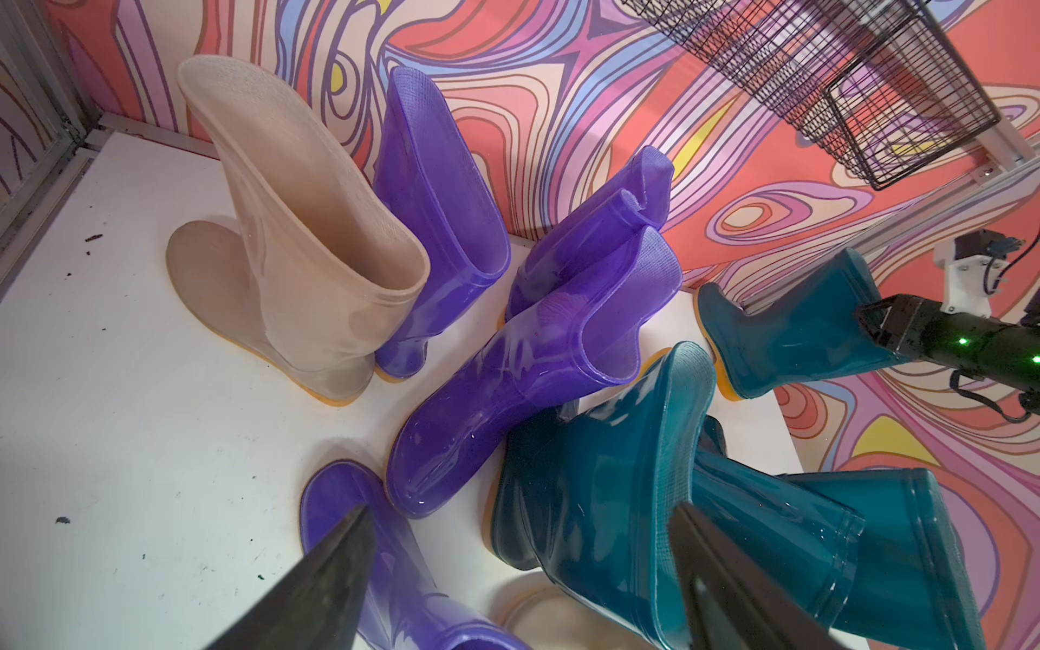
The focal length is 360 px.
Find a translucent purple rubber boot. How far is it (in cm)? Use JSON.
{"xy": [626, 206], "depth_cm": 31.7}
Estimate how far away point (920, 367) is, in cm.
62.6
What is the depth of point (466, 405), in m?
0.399
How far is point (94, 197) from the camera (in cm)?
37.6
